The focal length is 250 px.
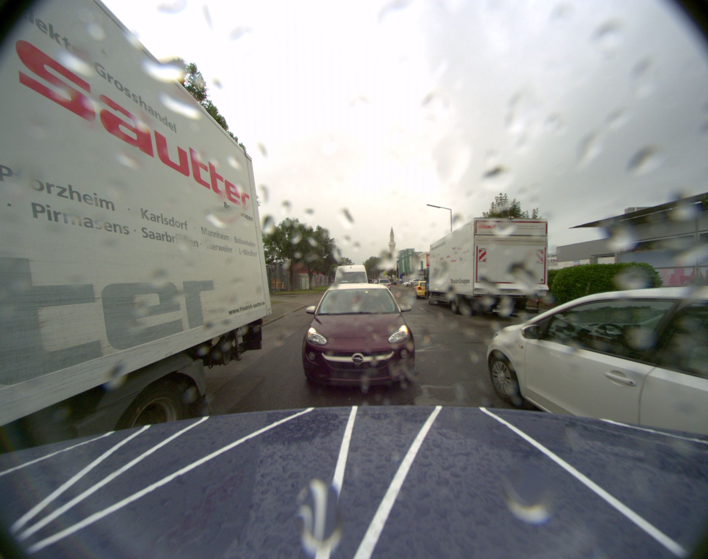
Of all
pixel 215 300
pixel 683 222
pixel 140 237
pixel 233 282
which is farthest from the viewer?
pixel 683 222

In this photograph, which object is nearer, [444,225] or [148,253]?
[148,253]

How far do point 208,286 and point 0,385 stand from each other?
1678mm

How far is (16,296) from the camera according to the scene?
1237 mm

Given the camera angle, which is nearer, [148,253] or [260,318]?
[148,253]

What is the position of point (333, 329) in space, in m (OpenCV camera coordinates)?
(-0.33, 0.72, 3.81)

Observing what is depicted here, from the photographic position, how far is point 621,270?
394 inches

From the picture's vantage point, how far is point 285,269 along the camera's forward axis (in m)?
36.8

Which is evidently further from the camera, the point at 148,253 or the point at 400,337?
the point at 400,337

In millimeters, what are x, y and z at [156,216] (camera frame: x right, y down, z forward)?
(-1726, -570, 2156)

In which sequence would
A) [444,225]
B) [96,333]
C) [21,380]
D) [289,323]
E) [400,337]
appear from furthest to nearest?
[289,323] > [444,225] > [400,337] > [96,333] > [21,380]

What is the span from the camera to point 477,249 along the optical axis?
8680 mm

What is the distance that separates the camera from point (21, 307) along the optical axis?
4.08ft

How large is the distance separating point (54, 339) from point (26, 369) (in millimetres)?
167

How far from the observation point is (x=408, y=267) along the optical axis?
136 feet

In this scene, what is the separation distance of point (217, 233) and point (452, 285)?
32.4 ft

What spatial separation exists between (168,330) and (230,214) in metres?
1.79

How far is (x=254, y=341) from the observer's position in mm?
3973

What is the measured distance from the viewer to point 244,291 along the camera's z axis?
3.49 m

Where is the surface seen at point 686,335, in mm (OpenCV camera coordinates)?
(1977, 315, 1486)

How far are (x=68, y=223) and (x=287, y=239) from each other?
28.1 meters

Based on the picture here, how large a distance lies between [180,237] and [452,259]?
10.4 meters

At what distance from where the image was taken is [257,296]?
395cm
